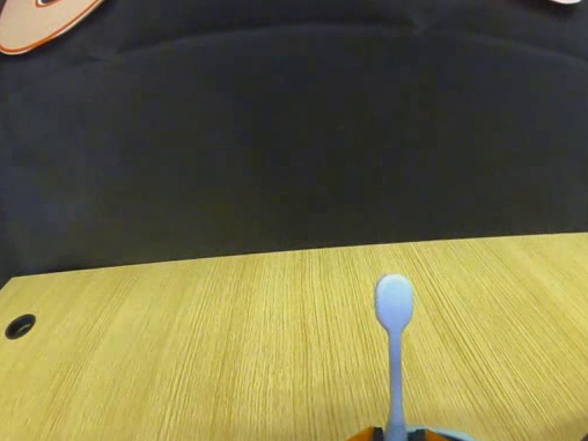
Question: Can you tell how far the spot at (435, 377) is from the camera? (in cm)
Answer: 26.4

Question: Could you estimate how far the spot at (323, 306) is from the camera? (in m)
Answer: 0.380

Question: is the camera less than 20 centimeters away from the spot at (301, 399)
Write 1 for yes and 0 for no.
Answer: 0

